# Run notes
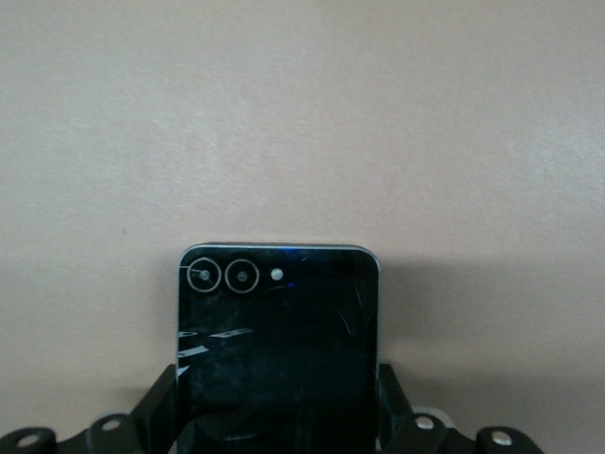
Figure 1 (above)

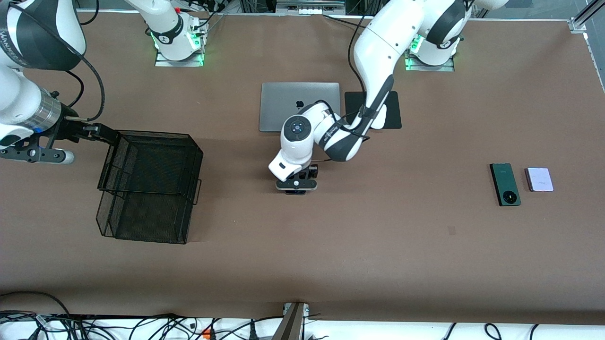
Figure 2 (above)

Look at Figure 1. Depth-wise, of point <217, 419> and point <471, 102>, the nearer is point <217, 419>.
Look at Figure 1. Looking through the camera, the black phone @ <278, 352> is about 12.5 cm away.
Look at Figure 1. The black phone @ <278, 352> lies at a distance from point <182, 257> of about 4.5 cm.
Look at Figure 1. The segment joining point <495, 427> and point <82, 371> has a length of 14.9 cm.
